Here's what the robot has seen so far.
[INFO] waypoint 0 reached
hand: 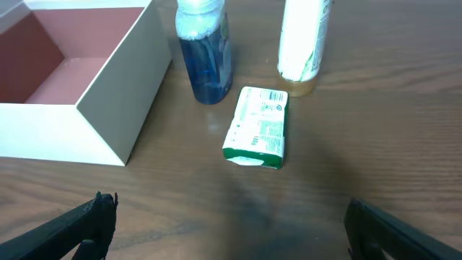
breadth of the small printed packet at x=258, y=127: 5.3 cm.
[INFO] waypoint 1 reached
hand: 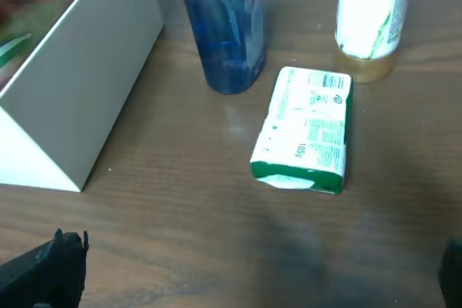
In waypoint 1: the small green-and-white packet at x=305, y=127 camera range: 22.9 cm.
